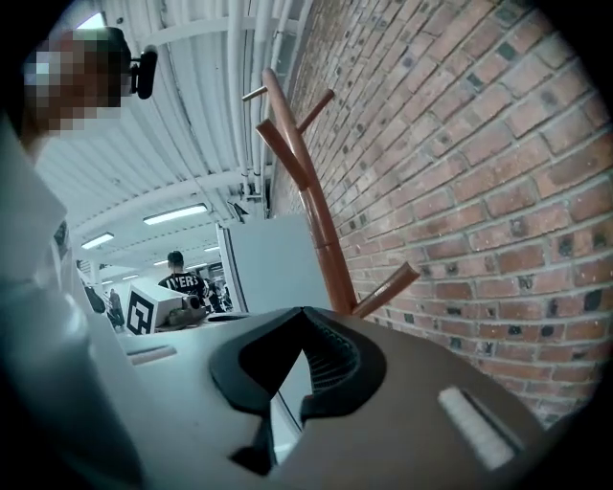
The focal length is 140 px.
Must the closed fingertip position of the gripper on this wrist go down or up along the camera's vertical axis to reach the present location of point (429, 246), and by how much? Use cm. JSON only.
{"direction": "up", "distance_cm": 3.7}

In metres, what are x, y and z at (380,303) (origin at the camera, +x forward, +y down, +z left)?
(0.129, 0.064, -0.072)

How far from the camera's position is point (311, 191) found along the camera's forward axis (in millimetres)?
175

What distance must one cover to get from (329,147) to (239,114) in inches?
38.13

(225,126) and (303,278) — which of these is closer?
(303,278)

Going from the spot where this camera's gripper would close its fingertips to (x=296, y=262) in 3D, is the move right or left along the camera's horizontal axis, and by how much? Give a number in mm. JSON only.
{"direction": "left", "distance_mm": 55}

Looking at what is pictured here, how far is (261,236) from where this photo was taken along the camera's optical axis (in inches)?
28.05

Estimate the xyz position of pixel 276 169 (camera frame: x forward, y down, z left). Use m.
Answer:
(1.787, -0.944, 0.427)

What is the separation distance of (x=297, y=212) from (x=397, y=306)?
111.8 centimetres

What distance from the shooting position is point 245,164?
154.4cm

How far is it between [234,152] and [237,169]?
1.127ft

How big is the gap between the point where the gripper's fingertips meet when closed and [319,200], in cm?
12.5

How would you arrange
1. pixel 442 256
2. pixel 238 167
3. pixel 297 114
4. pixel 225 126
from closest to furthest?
pixel 442 256 → pixel 297 114 → pixel 225 126 → pixel 238 167

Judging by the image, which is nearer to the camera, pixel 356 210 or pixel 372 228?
pixel 372 228

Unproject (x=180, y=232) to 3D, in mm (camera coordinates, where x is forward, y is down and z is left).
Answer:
(3210, -233, 3526)

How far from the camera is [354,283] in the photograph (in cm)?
72.0

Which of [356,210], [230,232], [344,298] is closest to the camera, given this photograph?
[344,298]

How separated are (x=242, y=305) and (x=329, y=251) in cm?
64.0

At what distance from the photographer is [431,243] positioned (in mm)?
319

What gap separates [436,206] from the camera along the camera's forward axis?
0.285 m

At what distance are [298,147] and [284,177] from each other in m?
1.423

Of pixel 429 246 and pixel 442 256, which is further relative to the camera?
pixel 429 246

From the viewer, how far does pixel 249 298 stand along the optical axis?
2.084ft

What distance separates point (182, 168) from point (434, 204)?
105.87 inches

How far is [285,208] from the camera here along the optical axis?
5.677 feet

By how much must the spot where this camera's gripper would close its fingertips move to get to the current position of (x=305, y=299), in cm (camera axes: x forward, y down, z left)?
(60.4, 24.9, 1.0)

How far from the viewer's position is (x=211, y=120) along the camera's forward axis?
3.697ft
